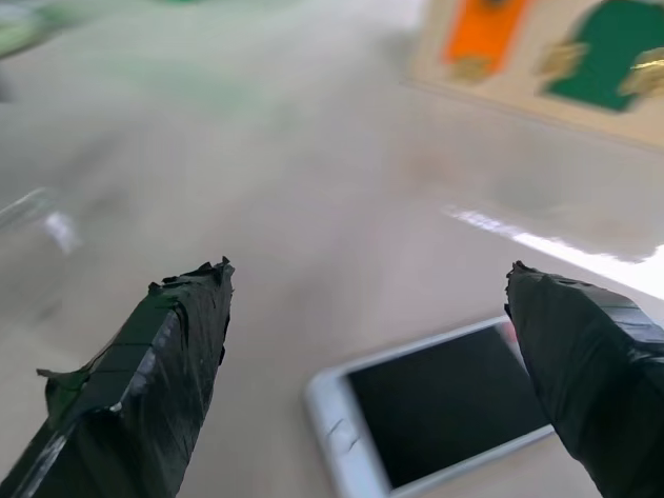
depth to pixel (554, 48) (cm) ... 29.8
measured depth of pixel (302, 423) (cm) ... 15.9
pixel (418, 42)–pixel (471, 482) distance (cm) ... 29.7
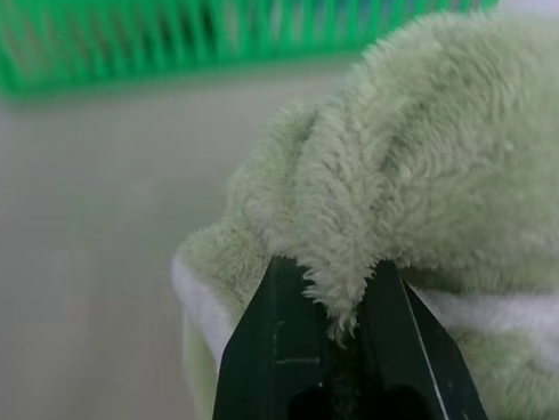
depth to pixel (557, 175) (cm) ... 7.8
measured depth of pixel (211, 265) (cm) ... 9.6
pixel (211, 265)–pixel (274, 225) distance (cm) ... 2.3
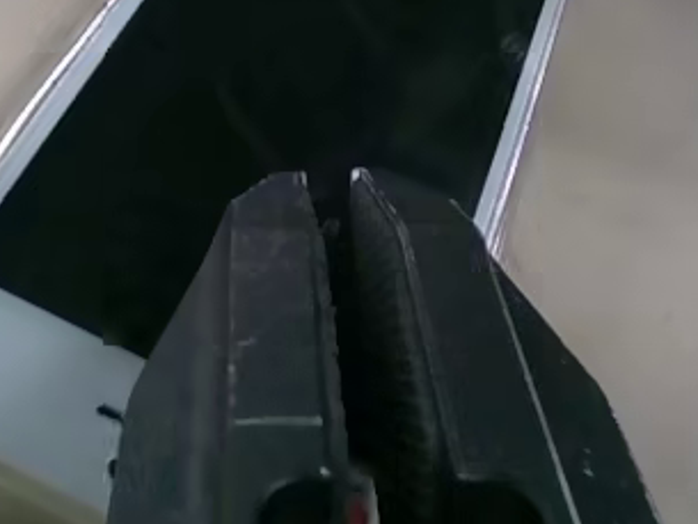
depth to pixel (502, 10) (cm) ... 13.5
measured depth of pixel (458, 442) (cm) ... 6.1
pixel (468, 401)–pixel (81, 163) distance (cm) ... 5.8
